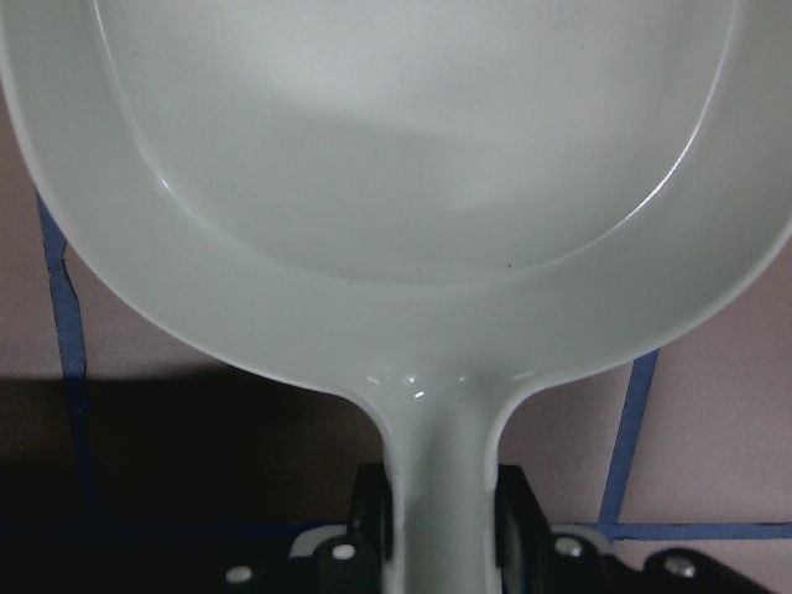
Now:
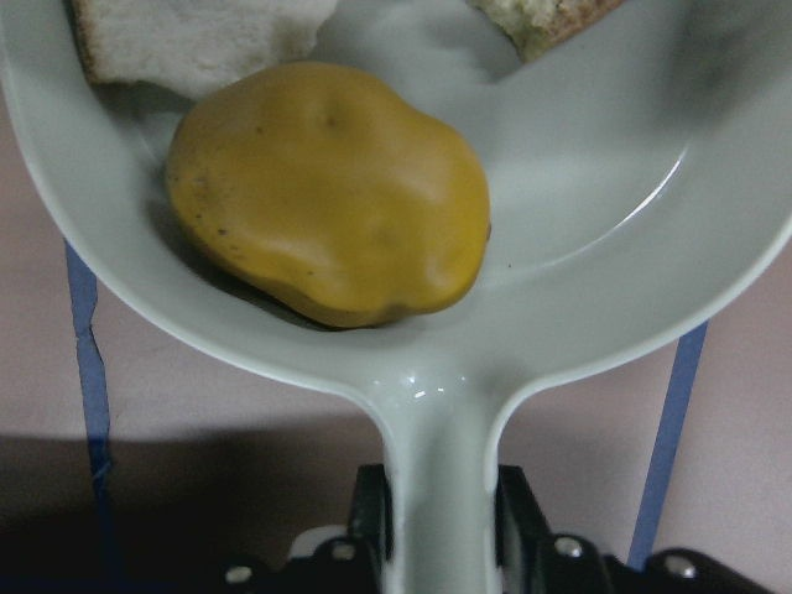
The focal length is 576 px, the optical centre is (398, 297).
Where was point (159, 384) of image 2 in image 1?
[136, 320]
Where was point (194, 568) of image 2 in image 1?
[178, 509]
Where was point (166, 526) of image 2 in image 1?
[148, 466]
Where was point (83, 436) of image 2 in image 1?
[59, 375]
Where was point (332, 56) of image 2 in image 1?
out of view
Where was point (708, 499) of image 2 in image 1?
[684, 428]
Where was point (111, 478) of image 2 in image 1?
[90, 418]
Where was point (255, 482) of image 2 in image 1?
[237, 419]
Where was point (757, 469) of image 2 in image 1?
[732, 397]
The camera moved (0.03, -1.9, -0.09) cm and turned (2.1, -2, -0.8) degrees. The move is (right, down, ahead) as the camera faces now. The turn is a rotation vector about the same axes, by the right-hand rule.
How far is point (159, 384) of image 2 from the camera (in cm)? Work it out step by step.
Match in image 1: (136, 320)
Lens distortion: small
Without the rotation = (136, 320) rotated by (-2.1, 2, 0.8) degrees = (159, 337)
Disparity in y = 337 - 384 = -47 px
Pixels from centre = 337 - 297 = 40 px
Depth = (focal length * move down - pixels from centre * move ahead) / disparity = (576 * (-1.9) - 40 * (-0.09)) / (-47) = (-1094.4 - (-3.6)) / (-47) = -1090.8 / (-47) = 23.2 cm
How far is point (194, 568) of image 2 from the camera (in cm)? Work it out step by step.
Match in image 1: (178, 509)
Lens distortion: small
Without the rotation = (178, 509) rotated by (-2.1, 2, 0.8) degrees = (195, 527)
Disparity in y = 527 - 568 = -41 px
Pixels from centre = 527 - 297 = 230 px
Depth = (focal length * move down - pixels from centre * move ahead) / disparity = (576 * (-1.9) - 230 * (-0.09)) / (-41) = (-1094.4 - (-20.7)) / (-41) = -1073.7 / (-41) = 26.2 cm
